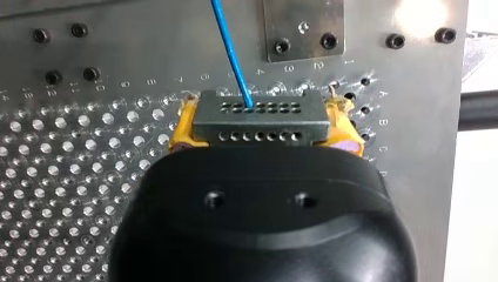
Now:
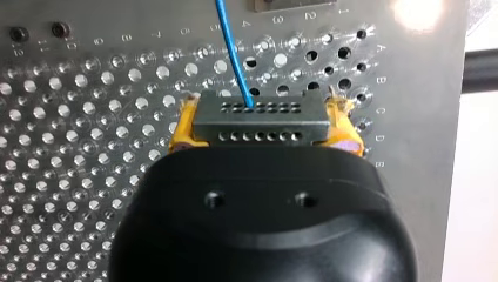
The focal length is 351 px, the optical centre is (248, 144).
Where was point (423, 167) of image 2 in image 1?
[423, 199]
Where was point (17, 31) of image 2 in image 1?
[51, 74]
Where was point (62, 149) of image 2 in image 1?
[88, 179]
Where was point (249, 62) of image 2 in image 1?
hidden
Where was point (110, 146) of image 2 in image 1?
[133, 177]
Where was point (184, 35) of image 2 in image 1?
[204, 81]
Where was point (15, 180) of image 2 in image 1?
[43, 206]
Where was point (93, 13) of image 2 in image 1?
[121, 60]
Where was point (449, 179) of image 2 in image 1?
[447, 210]
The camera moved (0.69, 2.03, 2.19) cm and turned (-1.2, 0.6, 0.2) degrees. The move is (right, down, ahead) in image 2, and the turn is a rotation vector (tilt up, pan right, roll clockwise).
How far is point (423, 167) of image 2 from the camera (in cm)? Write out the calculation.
Match in image 1: (423, 199)
Lens distortion: small
Without the rotation = (423, 199) rotated by (1.2, -0.6, -0.2) degrees = (418, 191)
Shift in y = 191 − 167 = 24 px
Pixels from centre = 191 − 144 = 47 px
Depth = (focal length × move down − pixels from centre × move ahead) ÷ shift = (351 × 2.03 − 47 × 2.19) ÷ 24 = (712.53 − 102.93) ÷ 24 = 609.6 ÷ 24 = 25.4 cm
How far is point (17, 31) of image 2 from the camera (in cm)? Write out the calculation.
Match in image 1: (51, 74)
Lens distortion: small
Without the rotation = (51, 74) rotated by (1.2, -0.6, -0.2) degrees = (45, 67)
Shift in y = 67 − 31 = 36 px
Pixels from centre = 67 − 144 = -77 px
Depth = (focal length × move down − pixels from centre × move ahead) ÷ shift = (351 × 2.03 − (-77) × 2.19) ÷ 36 = (712.53 − (-168.63)) ÷ 36 = 881.16 ÷ 36 = 24.5 cm
